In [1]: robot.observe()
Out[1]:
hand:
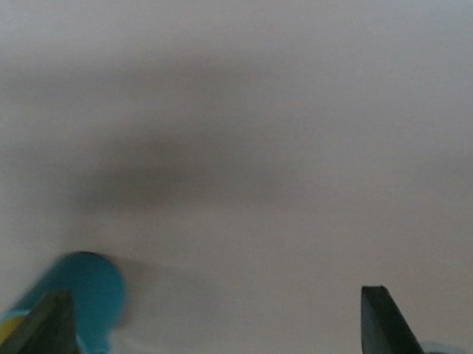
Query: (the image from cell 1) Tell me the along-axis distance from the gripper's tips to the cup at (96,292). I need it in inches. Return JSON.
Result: {"estimate_in": 8.5}
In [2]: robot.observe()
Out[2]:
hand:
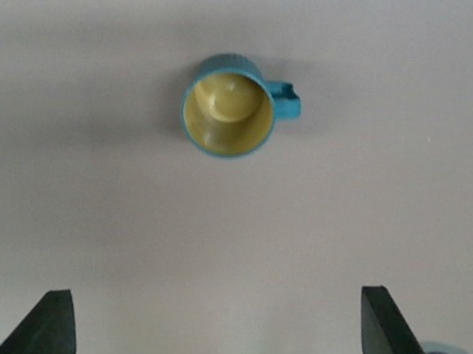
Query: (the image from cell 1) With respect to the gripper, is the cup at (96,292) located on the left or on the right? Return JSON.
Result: {"estimate": "left"}
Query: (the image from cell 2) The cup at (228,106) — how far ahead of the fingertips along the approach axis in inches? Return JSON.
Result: {"estimate_in": 13.7}
